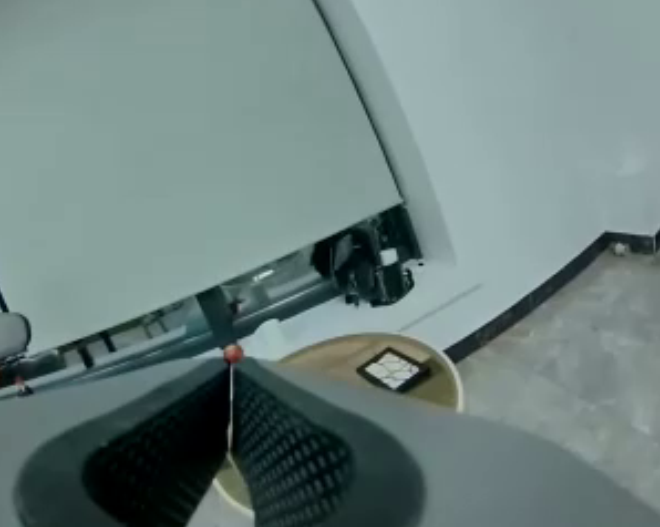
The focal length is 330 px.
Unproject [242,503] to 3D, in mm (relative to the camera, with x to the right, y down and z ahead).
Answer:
(-145, 483, 600)

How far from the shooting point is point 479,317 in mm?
1399

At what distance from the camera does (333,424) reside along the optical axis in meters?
0.072

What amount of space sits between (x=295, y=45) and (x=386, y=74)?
0.384 meters

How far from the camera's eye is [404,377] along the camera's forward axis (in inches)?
31.16

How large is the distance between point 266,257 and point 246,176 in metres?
0.321

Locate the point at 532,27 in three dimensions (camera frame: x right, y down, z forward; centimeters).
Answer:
(97.7, -98.3, 123.7)

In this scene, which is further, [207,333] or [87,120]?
[207,333]

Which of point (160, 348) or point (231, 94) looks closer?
point (231, 94)

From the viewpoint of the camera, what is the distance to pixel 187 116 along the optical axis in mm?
1061

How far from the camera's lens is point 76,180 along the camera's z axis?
97.5cm

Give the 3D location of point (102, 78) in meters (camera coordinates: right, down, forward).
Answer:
(-0.825, -0.679, 0.925)

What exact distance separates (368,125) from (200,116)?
0.668 meters

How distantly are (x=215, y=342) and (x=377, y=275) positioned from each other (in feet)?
2.312

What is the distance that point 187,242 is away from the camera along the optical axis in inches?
45.50

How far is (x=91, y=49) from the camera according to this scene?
2.896ft

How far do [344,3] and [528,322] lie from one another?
1502 mm

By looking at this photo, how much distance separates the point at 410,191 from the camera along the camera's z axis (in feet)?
4.429

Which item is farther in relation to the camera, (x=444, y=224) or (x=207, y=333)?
(x=207, y=333)

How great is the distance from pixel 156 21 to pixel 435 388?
58.45 inches

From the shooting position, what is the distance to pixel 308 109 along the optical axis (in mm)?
1202
